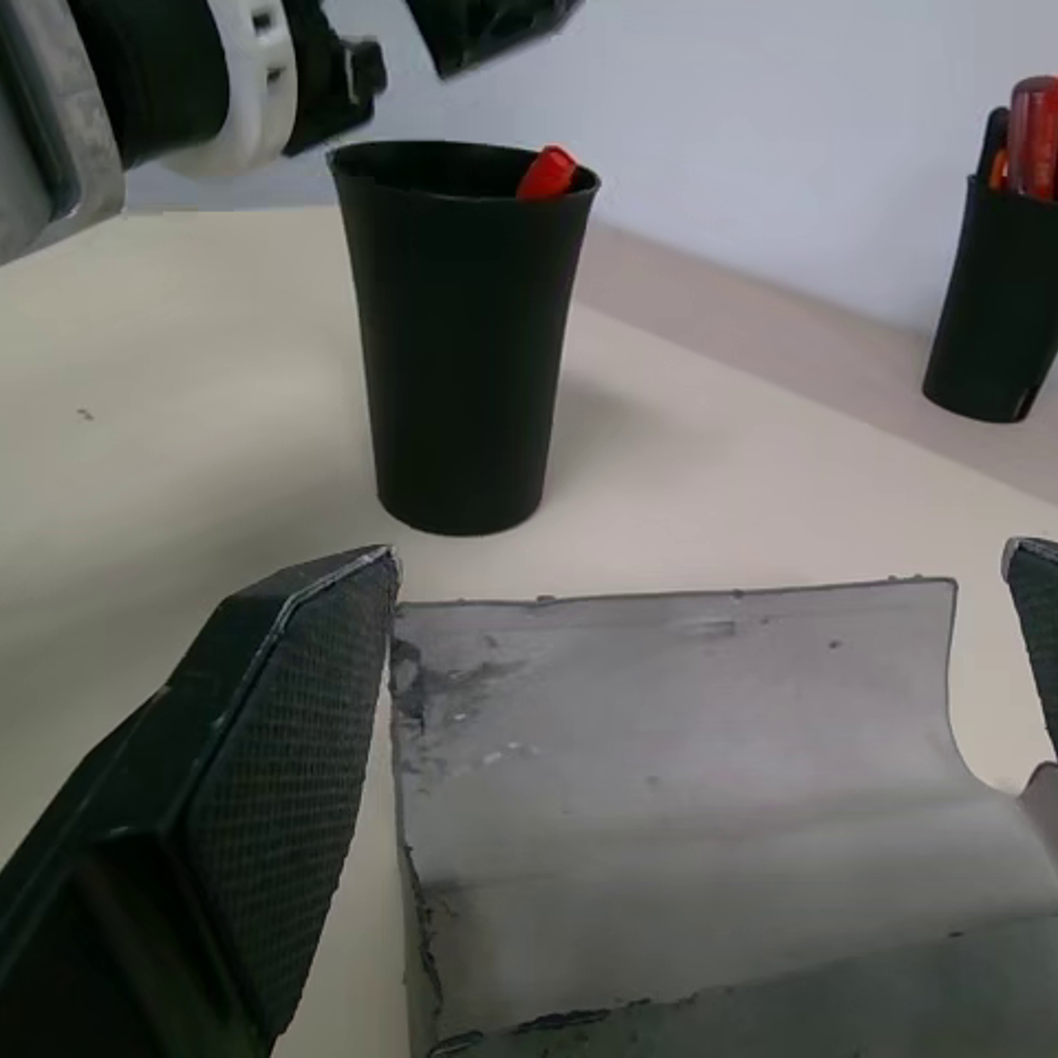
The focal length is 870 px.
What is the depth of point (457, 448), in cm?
29.0
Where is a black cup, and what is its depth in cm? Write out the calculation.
Position in the image: (981, 351)
Endpoints: (998, 421), (1048, 204)
Size in pixels = sqrt((1048 - 998)^2 + (421 - 204)^2) = 223 px
Actual size: about 11.5 cm
Distance = focal length * actual size / size in pixels = 870 * 11.5 / 223 = 44.9 cm
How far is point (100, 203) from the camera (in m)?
0.14
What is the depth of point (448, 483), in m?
0.30
